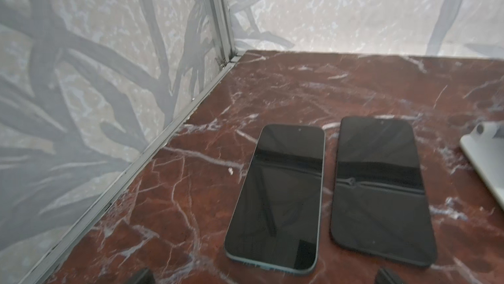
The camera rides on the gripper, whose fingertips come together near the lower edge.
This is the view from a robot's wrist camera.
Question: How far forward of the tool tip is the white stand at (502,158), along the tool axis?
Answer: 0.109m more.

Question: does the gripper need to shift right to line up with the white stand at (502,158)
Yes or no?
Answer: Yes.

